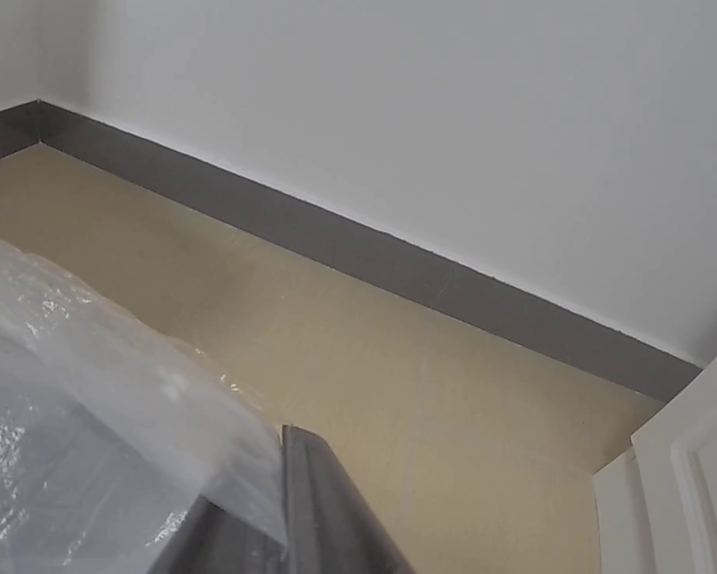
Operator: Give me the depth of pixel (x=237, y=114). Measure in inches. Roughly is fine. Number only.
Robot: 21
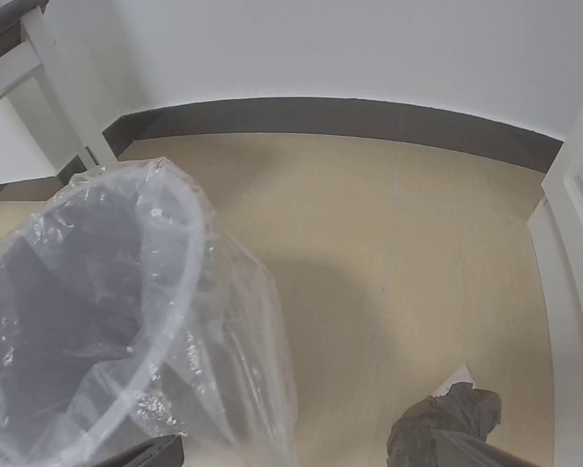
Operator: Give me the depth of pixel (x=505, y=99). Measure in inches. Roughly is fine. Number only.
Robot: 19
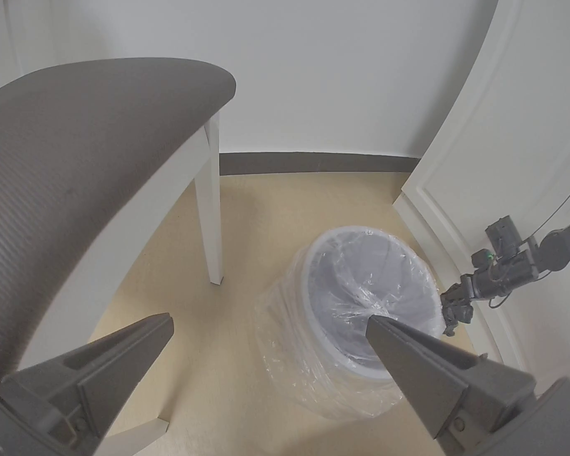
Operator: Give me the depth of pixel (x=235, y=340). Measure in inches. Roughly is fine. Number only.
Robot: 16
